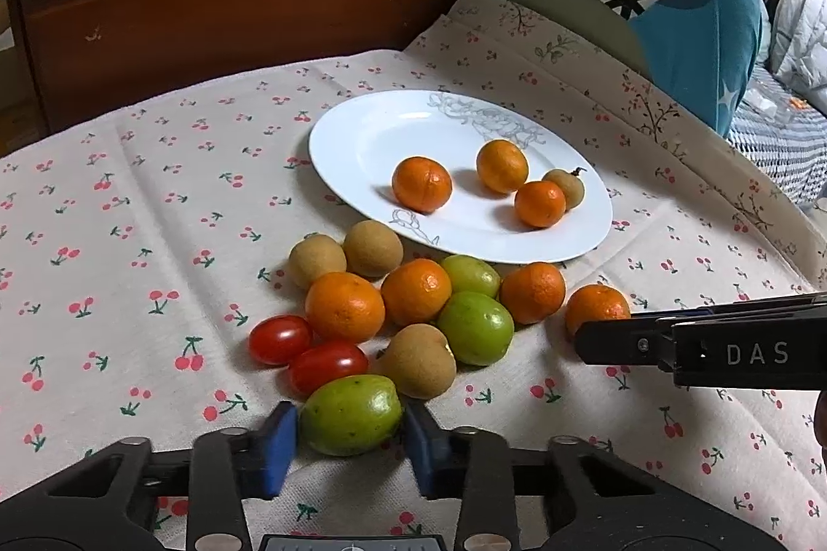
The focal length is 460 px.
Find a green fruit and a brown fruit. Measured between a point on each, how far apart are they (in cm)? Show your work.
Green fruit: pixel (352, 416), depth: about 14.9 cm
Brown fruit: pixel (418, 360), depth: about 16.9 cm
Difference in the image plane: about 2.9 cm
Depth difference = 16.9 - 14.9 = 2.0 cm
Distance = sqrt(difference in the image plane^2 + depth difference^2) = sqrt(2.9^2 + 2.0^2) = 3.5 cm
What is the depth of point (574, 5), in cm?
31.8
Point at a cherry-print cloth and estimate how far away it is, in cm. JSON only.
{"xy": [46, 257], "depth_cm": 21.4}
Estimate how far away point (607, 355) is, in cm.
16.3
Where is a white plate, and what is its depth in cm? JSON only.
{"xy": [353, 147], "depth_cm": 28.9}
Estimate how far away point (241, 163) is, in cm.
28.2
